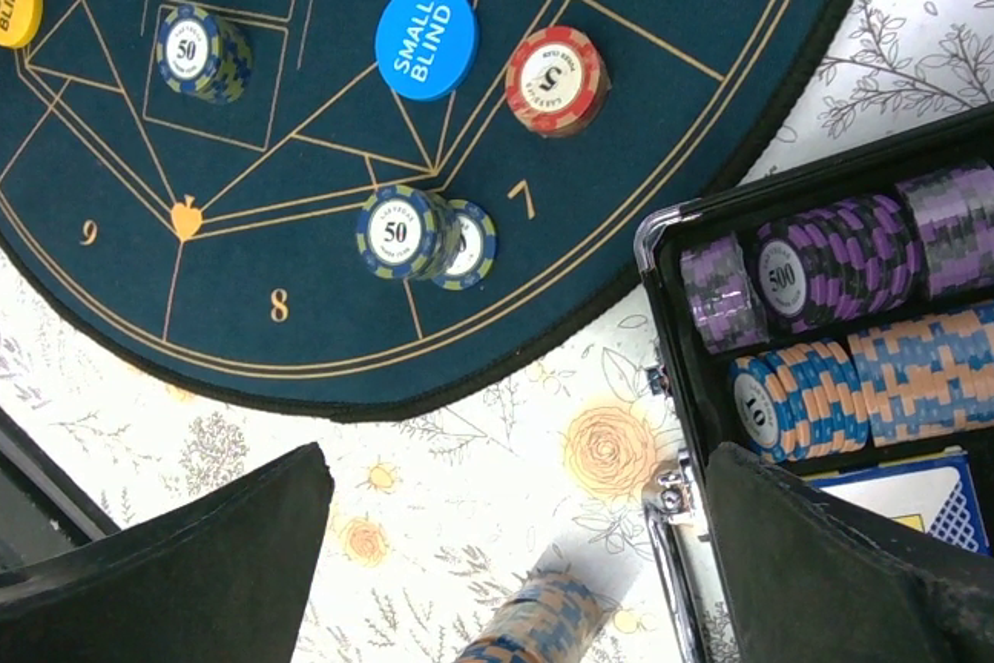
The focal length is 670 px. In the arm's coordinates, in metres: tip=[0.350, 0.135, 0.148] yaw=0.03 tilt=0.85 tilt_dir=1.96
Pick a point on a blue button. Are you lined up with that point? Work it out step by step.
Blue button: at (425, 39)
Going straight down, the gripper lands at: (647, 389)
Error right in the image ≈ -0.096 m
Error up in the image ≈ 0.153 m
Image right, in the arm's axes = (cos(yaw), sin(yaw)) = (cos(0.03), sin(0.03)) = (1.000, 0.030)
Image up, in the arm's axes = (-sin(yaw), cos(yaw)) = (-0.030, 1.000)
Move = error right * image right + error up * image up = -0.096 * (1.000, 0.030) + 0.153 * (-0.030, 1.000) = (-0.101, 0.150) m
Goal = tip + move = (0.350, 0.135) + (-0.101, 0.150) = (0.249, 0.285) m
Distance to move = sqrt((-0.101)^2 + 0.150^2) = 0.181 m
Lined up (within 0.02 m)? 0.181 >= 0.02, so no
